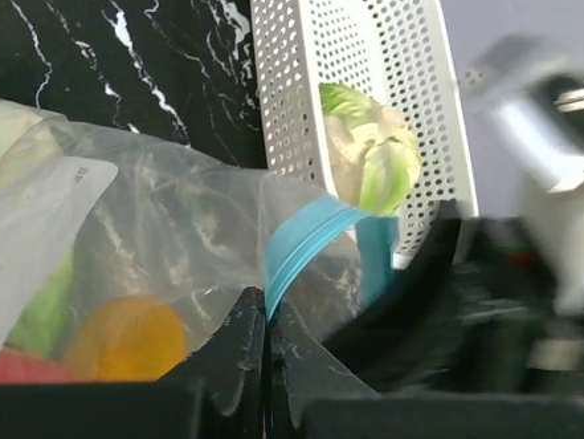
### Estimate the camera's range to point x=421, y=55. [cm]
It's 59.1 centimeters away.

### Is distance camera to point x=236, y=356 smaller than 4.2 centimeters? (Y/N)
N

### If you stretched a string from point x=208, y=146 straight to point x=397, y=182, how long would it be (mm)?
About 160 millimeters, straight-line.

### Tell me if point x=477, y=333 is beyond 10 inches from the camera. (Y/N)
N

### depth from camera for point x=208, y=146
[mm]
The camera is 418 millimeters from point x=208, y=146.

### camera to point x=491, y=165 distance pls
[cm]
Point x=491, y=165 sits about 70.5 centimeters away.

